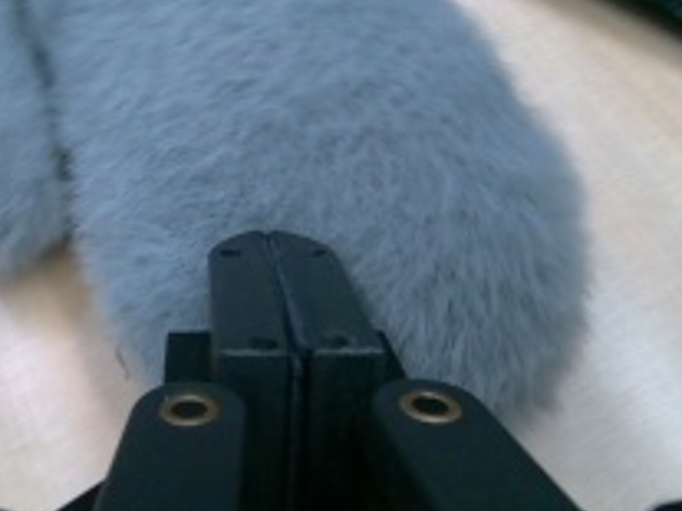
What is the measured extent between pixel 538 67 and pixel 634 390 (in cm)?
6.5

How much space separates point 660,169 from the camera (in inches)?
5.67

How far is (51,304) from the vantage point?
0.13m

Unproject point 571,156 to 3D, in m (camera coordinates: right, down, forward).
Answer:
(0.042, -0.019, 0.143)

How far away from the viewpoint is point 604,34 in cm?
15.5

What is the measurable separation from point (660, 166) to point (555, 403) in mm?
56

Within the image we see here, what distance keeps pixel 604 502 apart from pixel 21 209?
0.338ft

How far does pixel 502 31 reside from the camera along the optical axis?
0.510 feet

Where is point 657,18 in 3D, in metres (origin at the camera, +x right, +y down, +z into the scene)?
(0.062, -0.048, 0.157)

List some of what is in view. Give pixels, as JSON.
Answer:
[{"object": "fur", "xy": [219, 60]}]

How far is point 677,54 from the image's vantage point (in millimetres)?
154

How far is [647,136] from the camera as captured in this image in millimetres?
147

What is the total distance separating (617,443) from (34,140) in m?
0.11

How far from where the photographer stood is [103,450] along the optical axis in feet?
0.39

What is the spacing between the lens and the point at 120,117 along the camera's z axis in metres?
0.12
